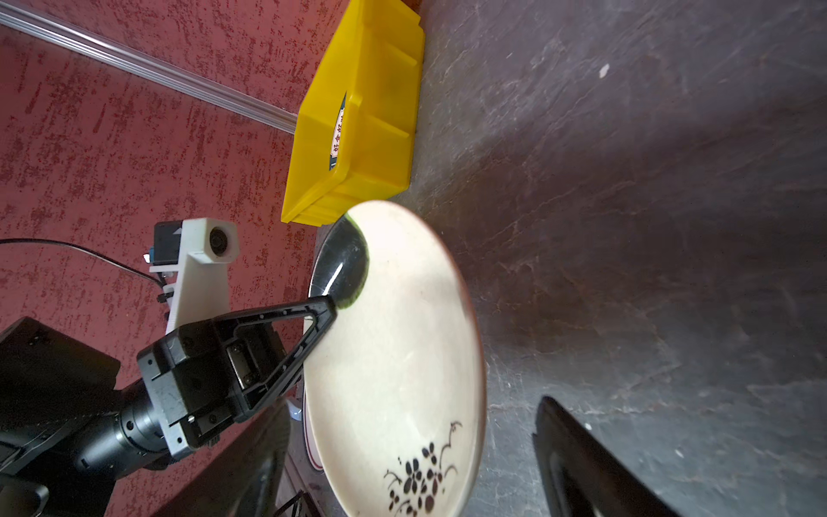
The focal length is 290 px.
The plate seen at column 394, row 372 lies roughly 67mm from the fingertips.
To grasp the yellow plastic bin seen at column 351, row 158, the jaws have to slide left.
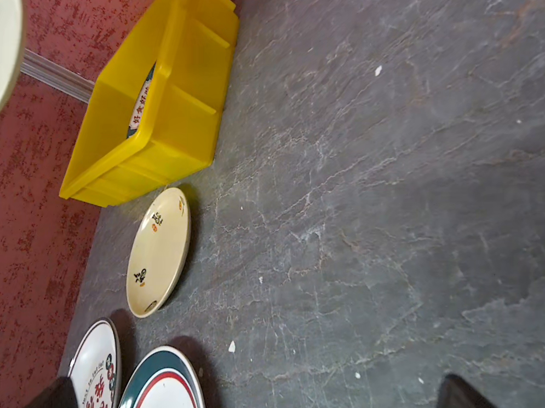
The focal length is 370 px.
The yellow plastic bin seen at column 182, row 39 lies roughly 409mm from the fingertips.
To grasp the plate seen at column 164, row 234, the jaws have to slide left.
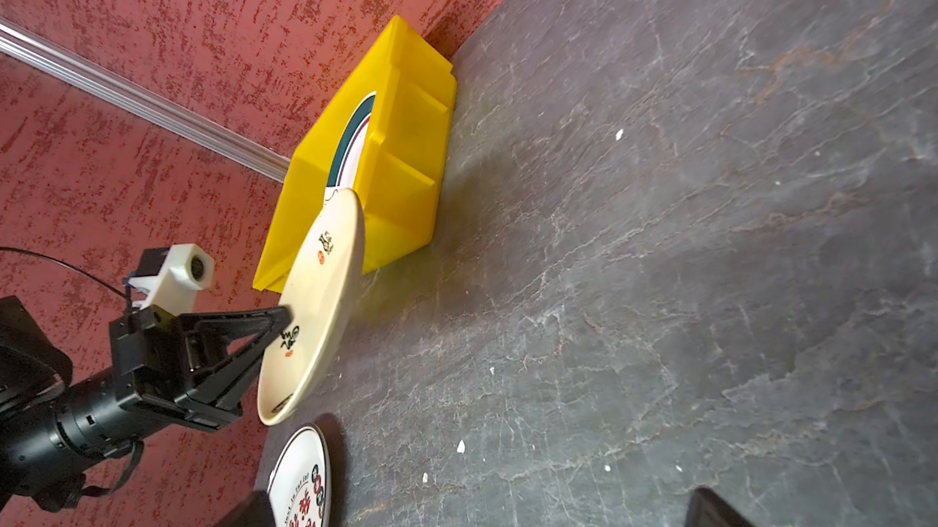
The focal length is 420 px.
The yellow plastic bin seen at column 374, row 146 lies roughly 369mm from the fingertips.
